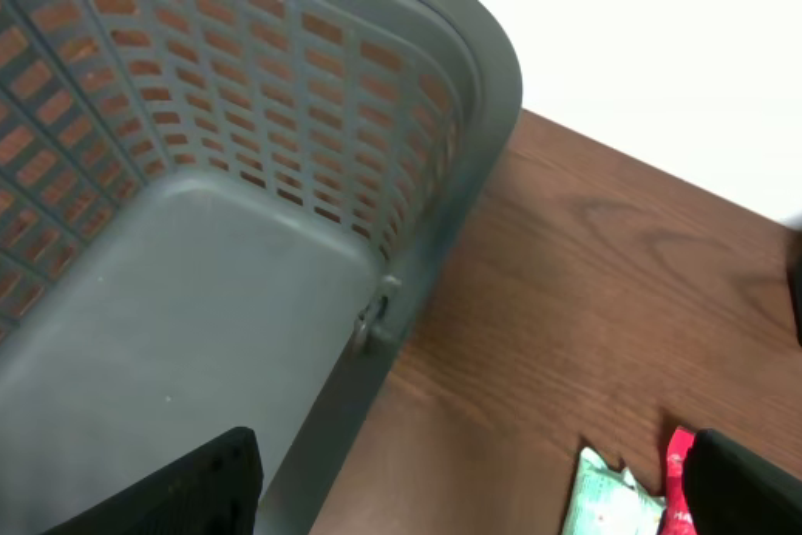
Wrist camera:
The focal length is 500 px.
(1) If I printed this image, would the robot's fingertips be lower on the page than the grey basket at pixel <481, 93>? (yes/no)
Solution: Yes.
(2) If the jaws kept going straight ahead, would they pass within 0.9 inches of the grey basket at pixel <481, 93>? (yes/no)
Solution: no
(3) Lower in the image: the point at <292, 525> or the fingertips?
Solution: The point at <292, 525>.
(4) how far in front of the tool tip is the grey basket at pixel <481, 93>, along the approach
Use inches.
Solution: 6.6 inches.
